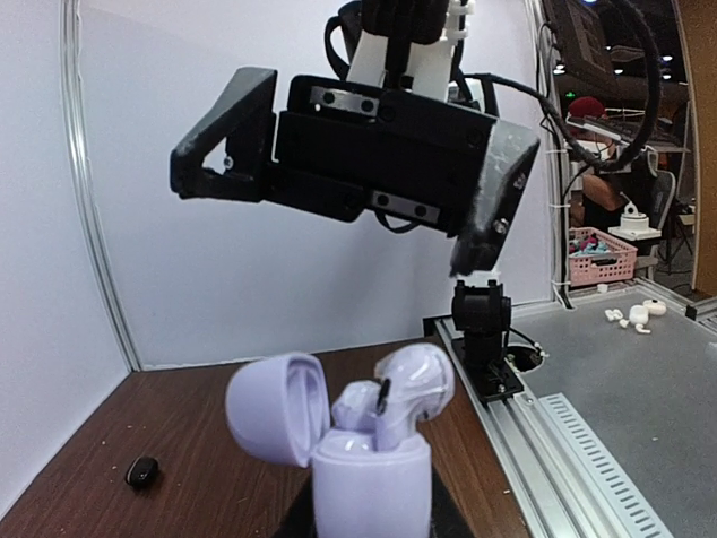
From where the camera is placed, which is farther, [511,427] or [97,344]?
[97,344]

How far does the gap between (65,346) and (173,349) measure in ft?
0.884

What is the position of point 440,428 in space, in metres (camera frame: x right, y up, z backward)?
(0.108, -0.211, -0.464)

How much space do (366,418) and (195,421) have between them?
1.948 feet

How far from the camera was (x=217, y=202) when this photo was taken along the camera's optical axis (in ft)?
2.414

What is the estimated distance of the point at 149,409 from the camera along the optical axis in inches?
23.60

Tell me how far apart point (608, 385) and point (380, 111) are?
520mm

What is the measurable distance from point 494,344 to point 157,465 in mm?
528

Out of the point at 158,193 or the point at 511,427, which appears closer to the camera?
the point at 511,427

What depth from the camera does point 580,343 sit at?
0.584 meters

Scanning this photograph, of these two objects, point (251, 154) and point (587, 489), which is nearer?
point (251, 154)

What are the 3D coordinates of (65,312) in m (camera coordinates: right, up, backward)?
(-0.602, -0.083, -0.618)

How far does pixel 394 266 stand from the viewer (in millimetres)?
776

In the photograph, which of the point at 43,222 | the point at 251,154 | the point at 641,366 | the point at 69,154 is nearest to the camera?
the point at 251,154

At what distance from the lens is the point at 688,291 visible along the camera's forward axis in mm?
2162

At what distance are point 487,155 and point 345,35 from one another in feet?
0.523

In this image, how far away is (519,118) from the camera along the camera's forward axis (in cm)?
67.4

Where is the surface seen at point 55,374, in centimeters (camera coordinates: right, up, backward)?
(-58.4, -19.6, -55.3)

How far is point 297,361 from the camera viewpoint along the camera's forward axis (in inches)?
2.98

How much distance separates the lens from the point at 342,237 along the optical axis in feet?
2.489

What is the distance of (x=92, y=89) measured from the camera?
0.664 meters

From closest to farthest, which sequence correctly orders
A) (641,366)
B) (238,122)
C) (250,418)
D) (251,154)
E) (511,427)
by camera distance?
1. (250,418)
2. (238,122)
3. (251,154)
4. (511,427)
5. (641,366)

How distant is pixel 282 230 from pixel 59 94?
628 mm
